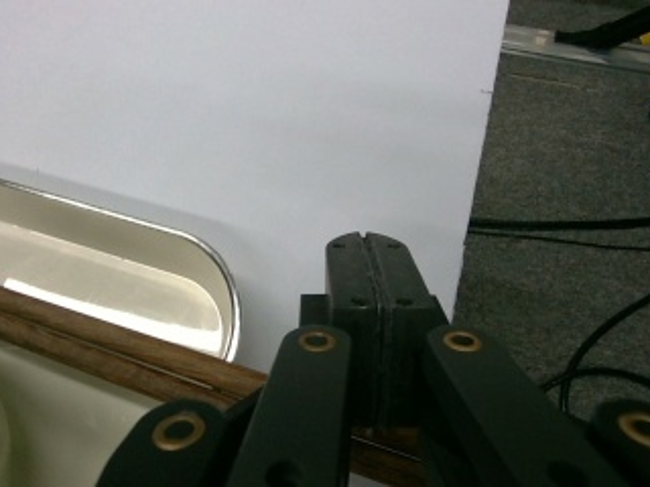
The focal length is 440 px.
Operator: When you look at this photo, can you tell me which of the two, point 527,224 or point 447,120, is positioned farther away from the camera that took it?
Robot: point 527,224
Operator: How far away from the viewer does the stick at 78,339 sit? Give it in centimeters. Digits only.
Robot: 10.4
Operator: Estimate the true distance between point 315,136 and the stick at 78,339. Give it in centimeters. Digits only.
Robot: 10.2
